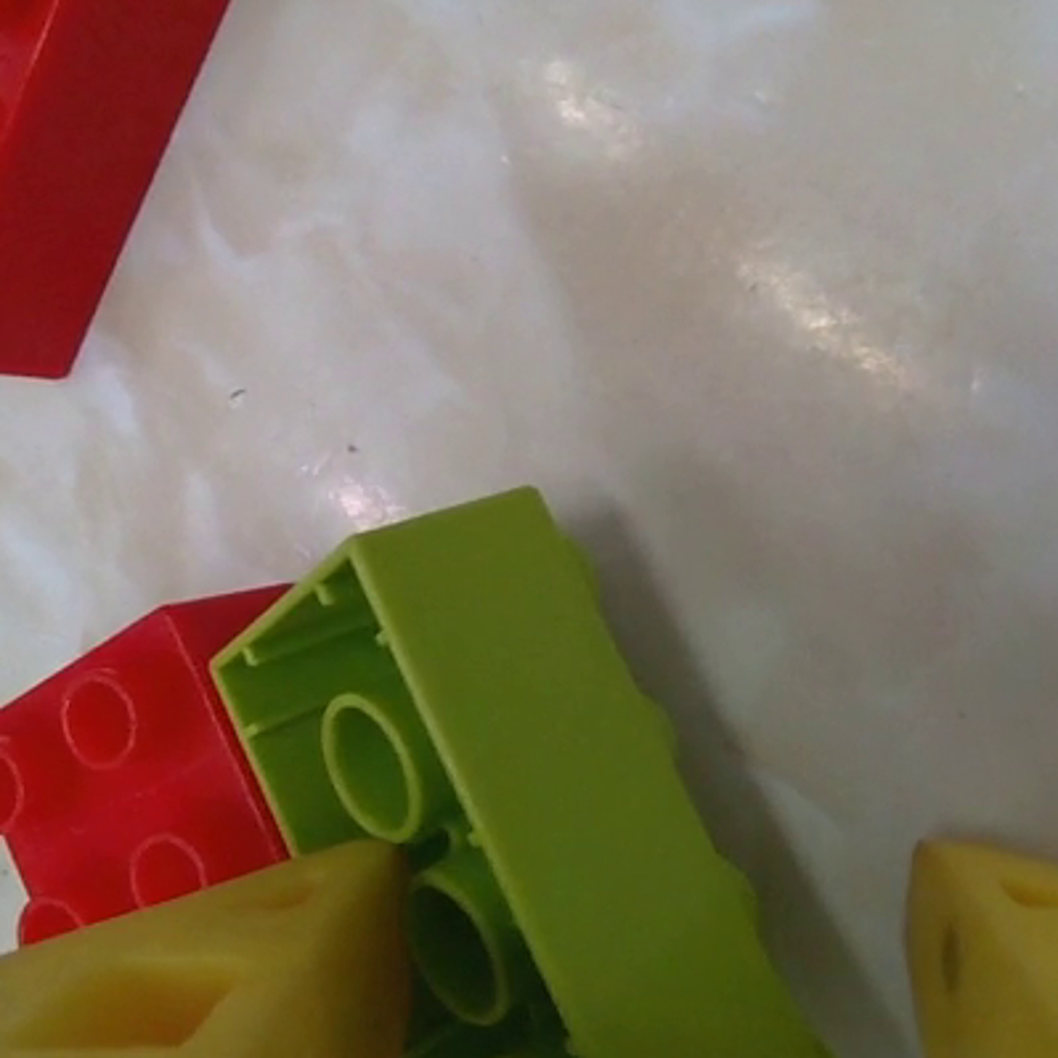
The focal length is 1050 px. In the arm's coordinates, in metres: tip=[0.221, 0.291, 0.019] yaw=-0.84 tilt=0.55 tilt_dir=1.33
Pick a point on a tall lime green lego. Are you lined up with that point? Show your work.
Tall lime green lego: pixel (436, 698)
Spot straight below the gripper: (665, 893)
Error right in the image ≈ -0.011 m
Error up in the image ≈ 0.021 m
Image right, in the arm's axes = (cos(yaw), sin(yaw)) = (cos(-0.84), sin(-0.84)) = (0.667, -0.745)
Image up, in the arm's axes = (-sin(yaw), cos(yaw)) = (0.745, 0.667)
Move = error right × image right + error up × image up = -0.011 × (0.667, -0.745) + 0.021 × (0.745, 0.667) = (0.008, 0.022) m
Target = tip + move = (0.221, 0.291) + (0.008, 0.022) = (0.229, 0.313) m
Distance to move = √(0.008² + 0.022²) = 0.023 m
Lined up (within 0.02 m)? 0.023 ≥ 0.02, so no
